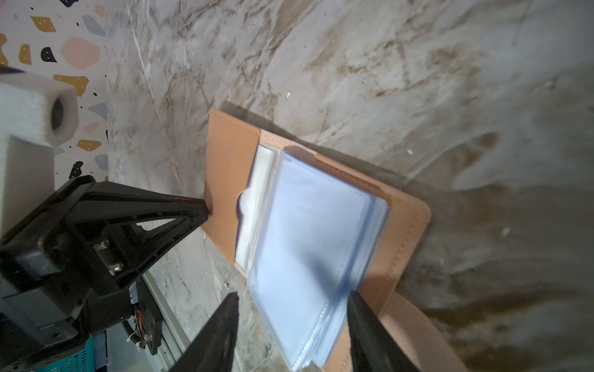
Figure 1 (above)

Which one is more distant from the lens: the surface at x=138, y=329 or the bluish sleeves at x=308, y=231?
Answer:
the surface at x=138, y=329
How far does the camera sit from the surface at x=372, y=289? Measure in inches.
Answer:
3.7 inches
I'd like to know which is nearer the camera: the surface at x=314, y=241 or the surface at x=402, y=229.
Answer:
the surface at x=402, y=229
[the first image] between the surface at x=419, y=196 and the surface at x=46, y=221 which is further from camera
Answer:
the surface at x=46, y=221
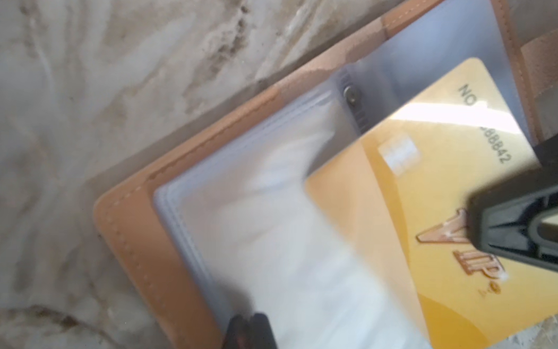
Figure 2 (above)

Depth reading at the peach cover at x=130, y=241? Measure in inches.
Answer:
3.5 inches
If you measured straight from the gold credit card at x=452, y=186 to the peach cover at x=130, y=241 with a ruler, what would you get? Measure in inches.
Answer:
3.5 inches
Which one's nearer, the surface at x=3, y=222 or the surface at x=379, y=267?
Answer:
the surface at x=3, y=222
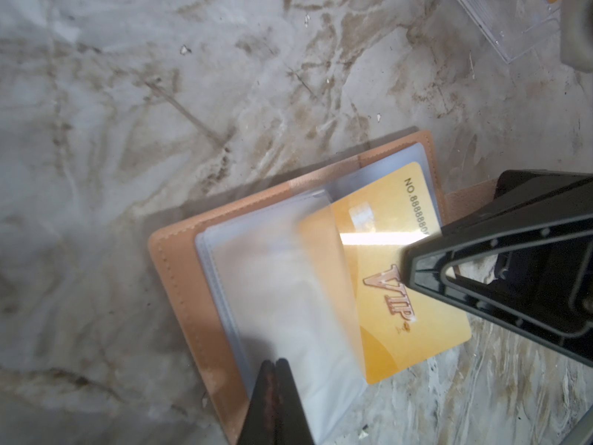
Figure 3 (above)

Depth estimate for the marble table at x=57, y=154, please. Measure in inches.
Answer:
2.8 inches
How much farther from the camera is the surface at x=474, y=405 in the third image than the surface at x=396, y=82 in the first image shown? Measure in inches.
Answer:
3.5 inches
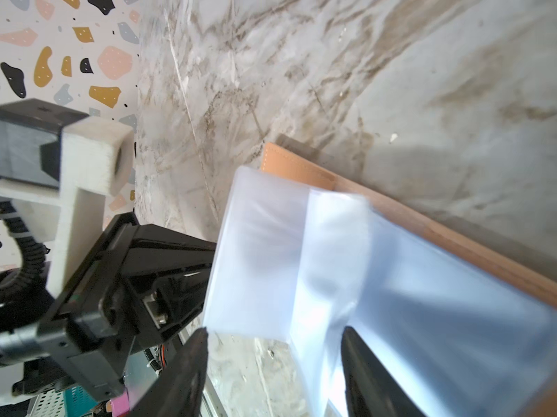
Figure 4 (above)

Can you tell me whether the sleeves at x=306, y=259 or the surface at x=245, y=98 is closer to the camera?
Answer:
the sleeves at x=306, y=259
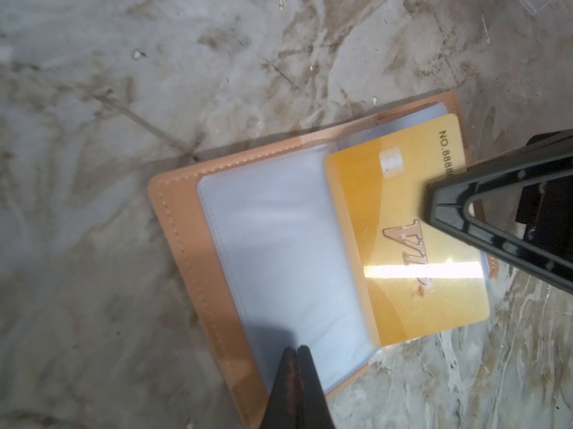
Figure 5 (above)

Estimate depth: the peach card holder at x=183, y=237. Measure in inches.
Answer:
3.4 inches
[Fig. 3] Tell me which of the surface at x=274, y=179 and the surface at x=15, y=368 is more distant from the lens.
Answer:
the surface at x=274, y=179
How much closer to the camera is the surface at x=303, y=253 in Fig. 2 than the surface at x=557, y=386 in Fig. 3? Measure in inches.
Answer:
5.4 inches
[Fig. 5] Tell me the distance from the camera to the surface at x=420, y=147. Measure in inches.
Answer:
3.8 inches
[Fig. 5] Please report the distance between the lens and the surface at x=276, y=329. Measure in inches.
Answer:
3.7 inches
